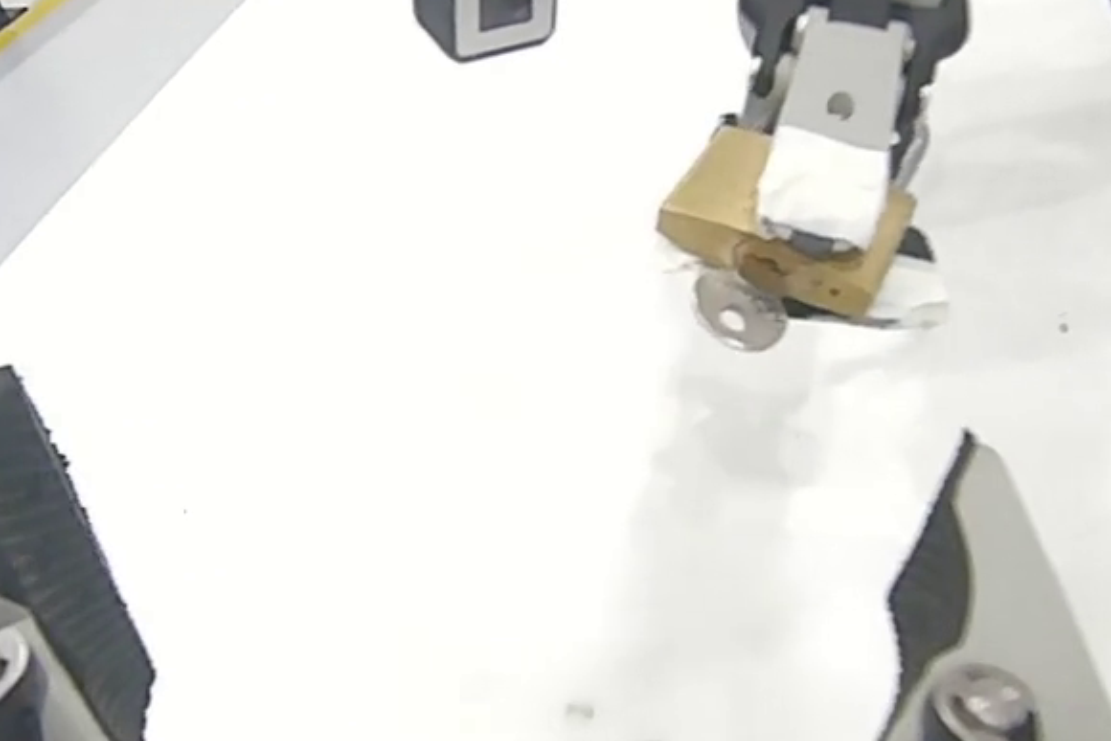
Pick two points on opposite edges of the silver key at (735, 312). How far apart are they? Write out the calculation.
True size ~ 2.0 cm
Edges: (695, 285), (776, 340)
Apparent size = sqrt((776 - 695)**2 + (340 - 285)**2) = 98 px
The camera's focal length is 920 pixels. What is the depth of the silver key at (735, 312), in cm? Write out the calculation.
Distance from the camera = focal length * true size / apparent size = 920 * 2.0 / 98 = 18.8 cm
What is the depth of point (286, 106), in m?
0.579
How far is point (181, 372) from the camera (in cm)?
42.8
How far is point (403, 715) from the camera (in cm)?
29.6
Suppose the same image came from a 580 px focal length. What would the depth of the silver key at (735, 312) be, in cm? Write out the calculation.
Distance from the camera = focal length * true size / apparent size = 580 * 2.0 / 98 = 11.8 cm
